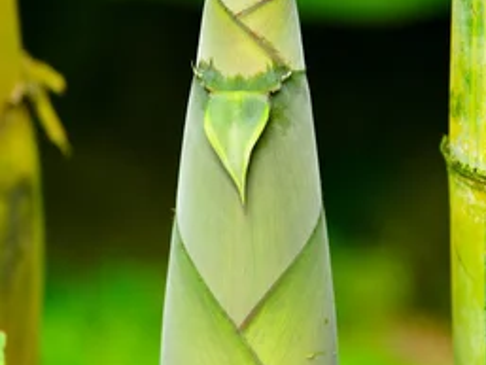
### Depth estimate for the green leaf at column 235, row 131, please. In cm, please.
97.2

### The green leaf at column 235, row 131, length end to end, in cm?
4.0

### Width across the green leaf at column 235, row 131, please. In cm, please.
2.1

